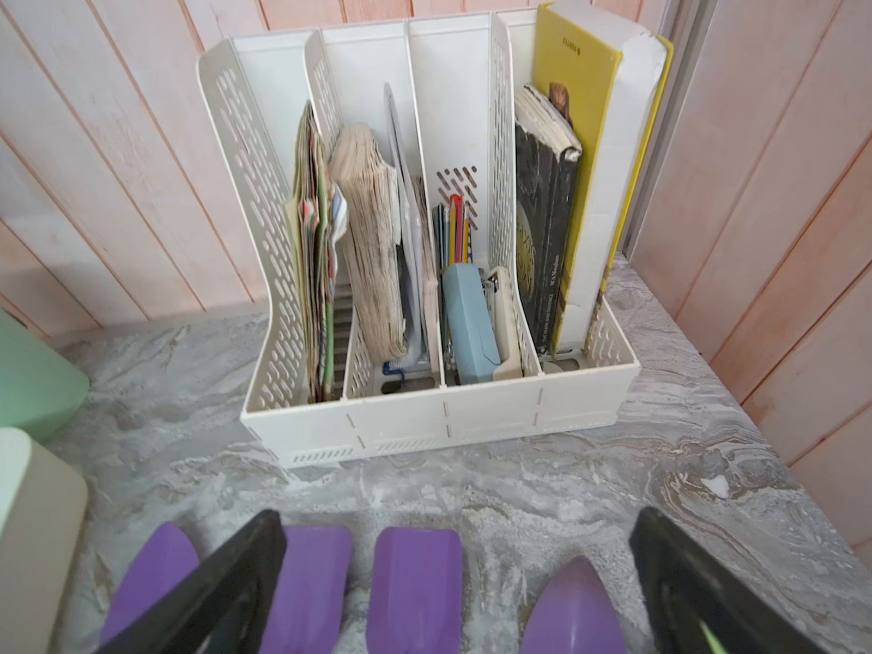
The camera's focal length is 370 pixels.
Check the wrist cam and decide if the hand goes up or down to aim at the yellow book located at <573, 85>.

up

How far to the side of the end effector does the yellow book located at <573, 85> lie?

75 millimetres to the right

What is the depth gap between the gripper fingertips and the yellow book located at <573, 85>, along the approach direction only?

256 millimetres

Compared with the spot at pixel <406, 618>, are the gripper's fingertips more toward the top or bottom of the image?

top

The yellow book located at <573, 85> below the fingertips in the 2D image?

no

